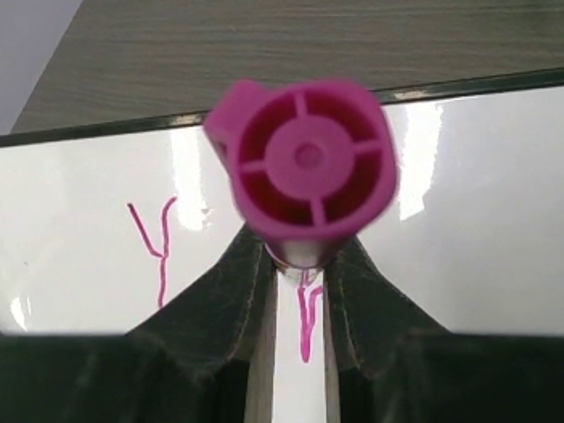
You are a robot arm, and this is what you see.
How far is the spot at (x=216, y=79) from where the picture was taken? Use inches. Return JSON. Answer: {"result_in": 21.1}
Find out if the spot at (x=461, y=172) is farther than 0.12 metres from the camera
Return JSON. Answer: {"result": true}
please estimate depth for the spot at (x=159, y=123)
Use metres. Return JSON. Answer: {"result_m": 0.261}
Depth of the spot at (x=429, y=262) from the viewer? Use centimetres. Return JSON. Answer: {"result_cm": 21.5}
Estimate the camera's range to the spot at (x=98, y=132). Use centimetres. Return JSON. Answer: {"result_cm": 27.7}
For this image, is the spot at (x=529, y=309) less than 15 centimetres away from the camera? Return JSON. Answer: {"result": false}
